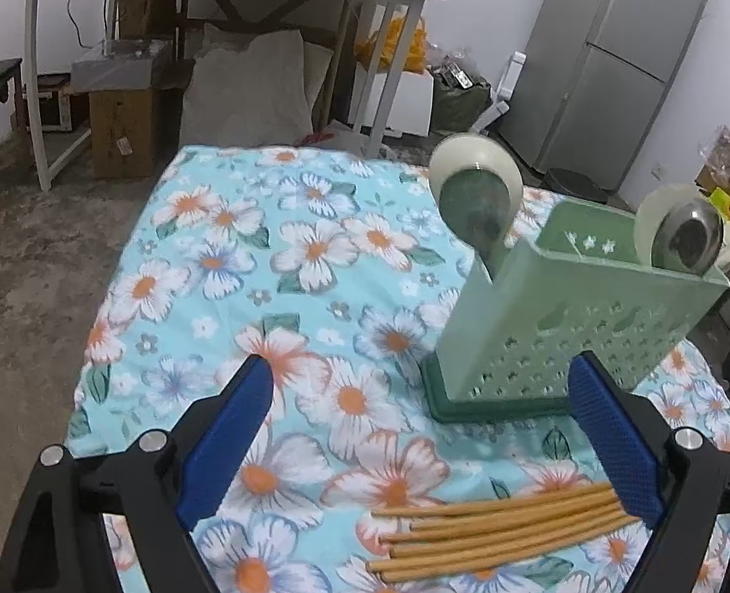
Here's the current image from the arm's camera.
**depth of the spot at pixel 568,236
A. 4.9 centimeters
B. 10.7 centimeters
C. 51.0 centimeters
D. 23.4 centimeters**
D

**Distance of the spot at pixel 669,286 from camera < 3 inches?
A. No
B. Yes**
A

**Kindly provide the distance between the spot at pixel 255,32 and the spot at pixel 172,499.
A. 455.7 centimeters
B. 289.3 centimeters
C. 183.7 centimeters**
C

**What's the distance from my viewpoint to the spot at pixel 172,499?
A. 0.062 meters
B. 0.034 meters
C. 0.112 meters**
A

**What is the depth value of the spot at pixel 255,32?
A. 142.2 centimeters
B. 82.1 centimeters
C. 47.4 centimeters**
A

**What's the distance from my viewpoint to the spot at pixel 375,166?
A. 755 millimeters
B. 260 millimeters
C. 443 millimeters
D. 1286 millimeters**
C

